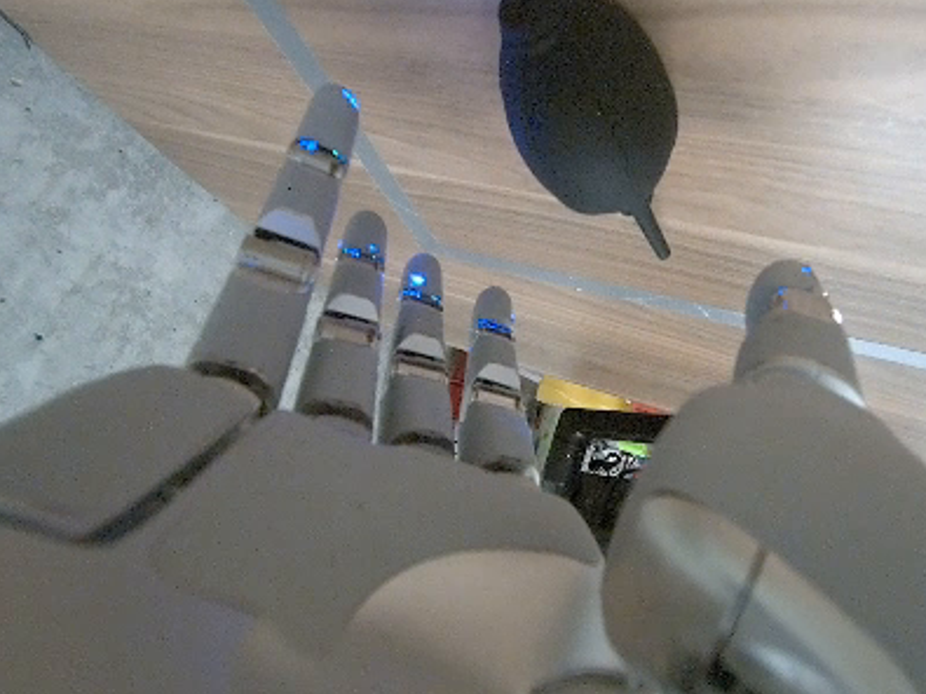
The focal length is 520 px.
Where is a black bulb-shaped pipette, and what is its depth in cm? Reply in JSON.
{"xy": [589, 92], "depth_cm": 14.7}
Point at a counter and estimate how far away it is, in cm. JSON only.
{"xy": [915, 151], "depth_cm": 17.4}
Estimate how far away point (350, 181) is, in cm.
33.6
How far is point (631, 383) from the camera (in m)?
0.509
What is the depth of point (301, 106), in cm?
27.9
